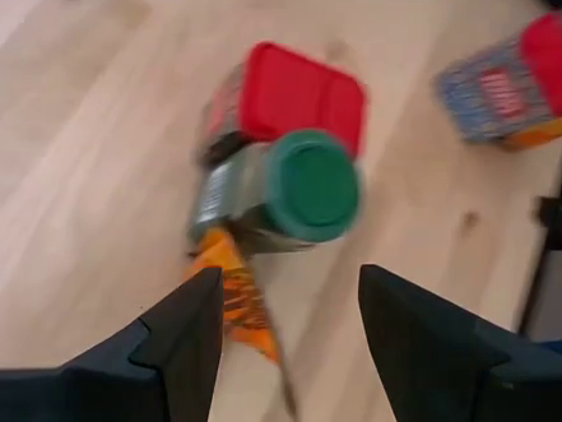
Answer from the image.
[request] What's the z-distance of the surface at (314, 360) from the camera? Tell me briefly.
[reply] From the viewpoint of this photo, the surface at (314, 360) is 27cm away.
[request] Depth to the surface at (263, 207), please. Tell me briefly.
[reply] From where the picture was taken, the surface at (263, 207) is about 15cm away.
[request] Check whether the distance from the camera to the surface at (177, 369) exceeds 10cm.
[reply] no
